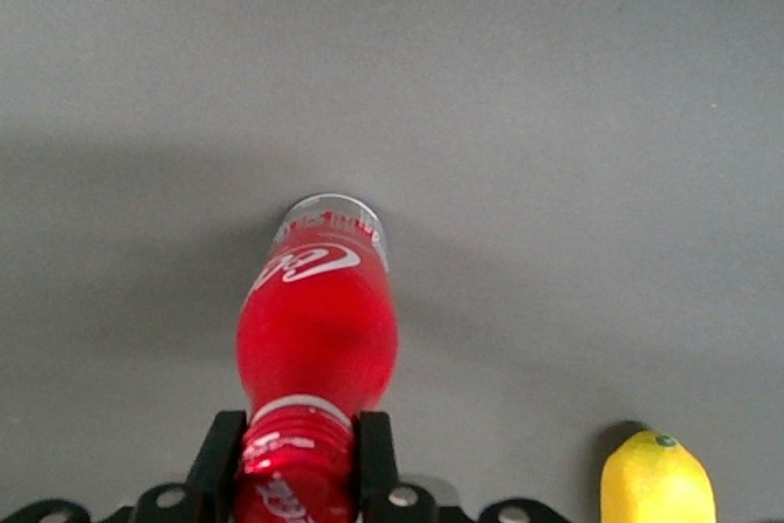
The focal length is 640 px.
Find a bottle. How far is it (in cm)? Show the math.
Position in the image: (311, 330)
Edges: (240, 377), (391, 377)
Size in the image = 391 - 240 = 151 px
Real size: about 4.3 cm
Depth = focal length * real size / size in the image = 640 * 4.3 / 151 = 18.2 cm
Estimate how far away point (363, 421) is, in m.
0.14
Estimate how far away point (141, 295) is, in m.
0.32
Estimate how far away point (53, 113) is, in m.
0.29
